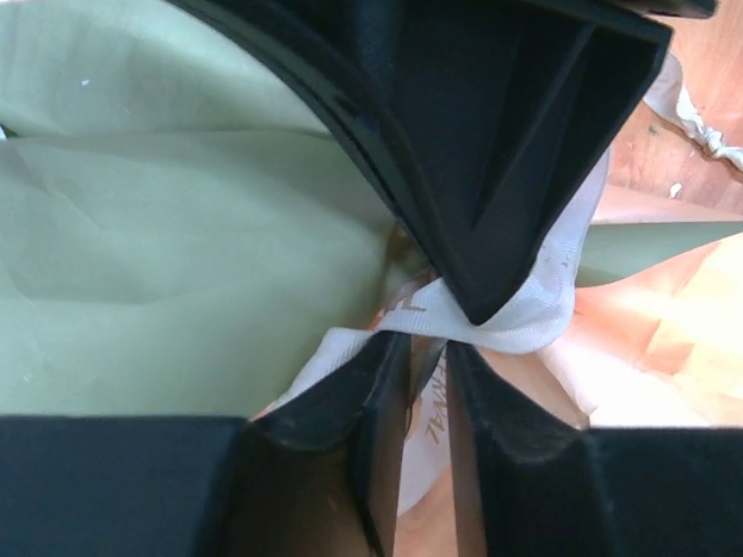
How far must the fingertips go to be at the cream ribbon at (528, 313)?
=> Approximately 3.3 cm
